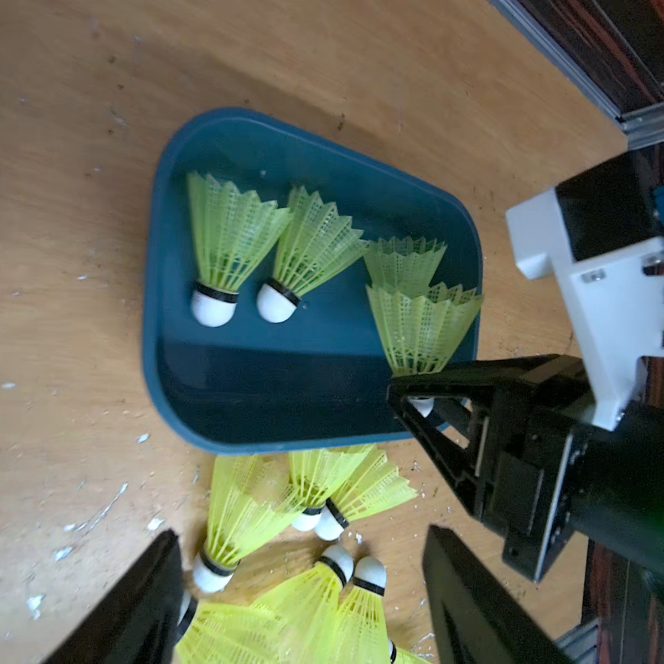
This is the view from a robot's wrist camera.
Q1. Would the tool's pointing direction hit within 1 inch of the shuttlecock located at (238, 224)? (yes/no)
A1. no

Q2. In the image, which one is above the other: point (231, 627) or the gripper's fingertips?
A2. In the image, the gripper's fingertips are above point (231, 627).

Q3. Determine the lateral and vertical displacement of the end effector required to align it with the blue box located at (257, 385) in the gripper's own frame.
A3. It's 1.0 inches left and 2.5 inches down.

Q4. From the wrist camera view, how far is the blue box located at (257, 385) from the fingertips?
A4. It's 6.8 inches.

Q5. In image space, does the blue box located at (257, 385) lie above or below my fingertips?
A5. The blue box located at (257, 385) appears above the fingertips in the photo.

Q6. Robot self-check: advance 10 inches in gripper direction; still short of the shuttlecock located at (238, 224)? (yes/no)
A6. no

